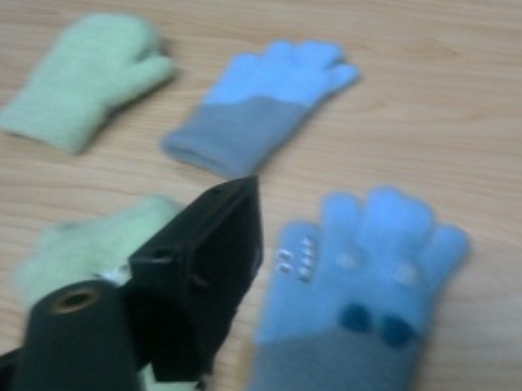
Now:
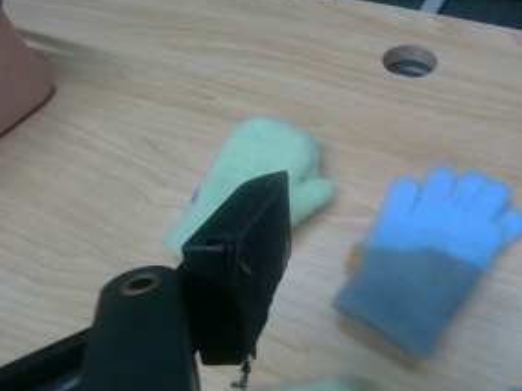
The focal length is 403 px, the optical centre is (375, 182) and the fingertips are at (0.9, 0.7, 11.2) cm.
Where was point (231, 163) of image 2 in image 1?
[66, 53]
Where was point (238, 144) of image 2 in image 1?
[74, 37]
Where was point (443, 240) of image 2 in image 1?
[275, 89]
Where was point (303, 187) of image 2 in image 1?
[138, 65]
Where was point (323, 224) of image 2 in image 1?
[163, 97]
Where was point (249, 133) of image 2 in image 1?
[85, 26]
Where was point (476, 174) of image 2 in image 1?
[313, 42]
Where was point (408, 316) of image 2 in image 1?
[229, 143]
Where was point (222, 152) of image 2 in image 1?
[55, 45]
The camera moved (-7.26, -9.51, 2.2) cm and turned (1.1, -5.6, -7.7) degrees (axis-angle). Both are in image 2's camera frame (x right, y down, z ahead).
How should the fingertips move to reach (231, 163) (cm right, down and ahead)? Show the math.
Match in image 1: (66, 53)
Lens distortion: small
Without the rotation = (66, 53) rotated by (-1.1, 5.6, 7.7) degrees = (144, 34)
Disparity in y = 34 − 163 = -129 px
Pixels from centre = 34 − 182 = -148 px
Depth = (focal length × move down − pixels from centre × move ahead) / disparity = (403 × (-9.51) − (-148) × 2.2) / (-129) = (-3832.53 − (-325.6)) / (-129) = -3506.93 / (-129) = 27.2 cm
Right of the camera = (x − centre x) × depth / focal length = (231 − 375) × 27.2 / 403 = -9.7 cm
Down from the camera = (y − centre y) × depth / focal length = (163 − 182) × 27.2 / 403 = -1.3 cm
Offset = (right, down, depth) − fingertips = (-9.7, -1.3, 27.2) − (0.9, 0.7, 11.2) = (-10.6, -2.0, 16.0) cm
Would closing now pinch that exact spot? no
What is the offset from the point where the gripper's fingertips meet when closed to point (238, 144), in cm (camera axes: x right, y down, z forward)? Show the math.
Match in image 1: (74, 37)
Lens distortion: small
Without the rotation = (74, 37) rotated by (-1.1, 5.6, 7.7) degrees = (153, 21)
Disparity in y = 21 − 144 = -123 px
Pixels from centre = 21 − 182 = -161 px
Depth = (focal length × move down − pixels from centre × move ahead) / disparity = (403 × (-9.51) − (-161) × 2.2) / (-123) = (-3832.53 − (-354.2)) / (-123) = -3478.33 / (-123) = 28.3 cm
Right of the camera = (x − centre x) × depth / focal length = (238 − 375) × 28.3 / 403 = -9.6 cm
Down from the camera = (y − centre y) × depth / focal length = (144 − 182) × 28.3 / 403 = -2.7 cm
Offset = (right, down, depth) − fingertips = (-9.6, -2.7, 28.3) − (0.9, 0.7, 11.2) = (-10.5, -3.4, 17.1) cm
Would closing now pinch that exact spot? no
